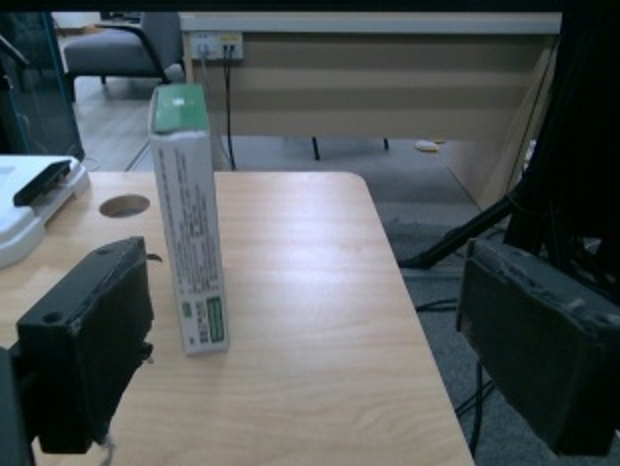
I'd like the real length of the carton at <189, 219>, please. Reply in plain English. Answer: The overall length of the carton at <189, 219> works out to 158 mm.
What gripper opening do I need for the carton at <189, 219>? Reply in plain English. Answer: The width across the carton at <189, 219> works out to 28 mm.
